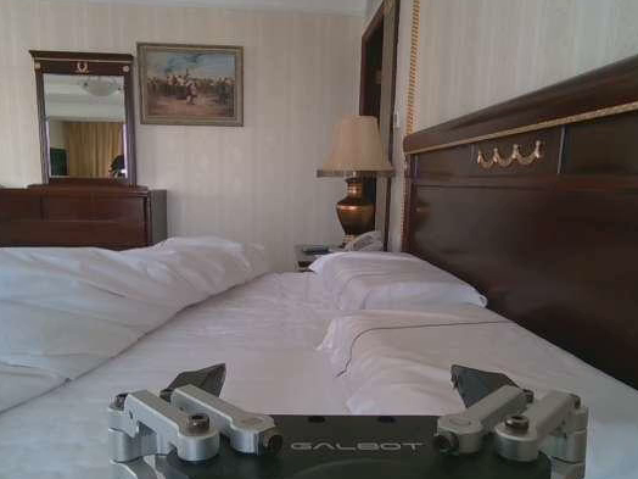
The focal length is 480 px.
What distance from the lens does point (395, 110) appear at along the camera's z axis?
8.908ft

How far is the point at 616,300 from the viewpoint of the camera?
0.845 metres

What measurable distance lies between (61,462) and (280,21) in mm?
3719

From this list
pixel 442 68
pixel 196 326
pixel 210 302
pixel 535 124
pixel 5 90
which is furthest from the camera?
pixel 5 90

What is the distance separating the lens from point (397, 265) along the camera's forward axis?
5.627 feet

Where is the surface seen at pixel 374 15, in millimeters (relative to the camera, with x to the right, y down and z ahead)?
(388, -1567, 3411)

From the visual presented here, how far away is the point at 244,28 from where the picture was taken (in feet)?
12.359

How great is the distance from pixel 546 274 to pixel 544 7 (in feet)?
2.179

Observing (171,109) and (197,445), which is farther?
(171,109)

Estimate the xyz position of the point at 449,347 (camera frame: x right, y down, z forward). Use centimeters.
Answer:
(23.7, 19.7, 85.4)

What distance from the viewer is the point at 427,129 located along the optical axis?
191.5cm

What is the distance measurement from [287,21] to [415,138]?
88.73 inches

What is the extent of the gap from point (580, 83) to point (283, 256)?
319.3 centimetres

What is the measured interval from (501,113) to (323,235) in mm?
2775

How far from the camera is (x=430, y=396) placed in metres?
0.662

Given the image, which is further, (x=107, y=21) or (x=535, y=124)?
(x=107, y=21)

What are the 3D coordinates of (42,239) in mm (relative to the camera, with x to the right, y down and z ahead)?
(-1963, 1, 3359)

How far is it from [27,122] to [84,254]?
334.5 cm

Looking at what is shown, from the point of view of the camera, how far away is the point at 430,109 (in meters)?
2.096

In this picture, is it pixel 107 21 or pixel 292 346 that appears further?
pixel 107 21

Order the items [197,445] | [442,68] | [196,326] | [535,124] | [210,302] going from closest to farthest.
[197,445], [535,124], [196,326], [210,302], [442,68]

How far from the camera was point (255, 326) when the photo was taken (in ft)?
4.350

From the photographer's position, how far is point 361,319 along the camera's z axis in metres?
1.049
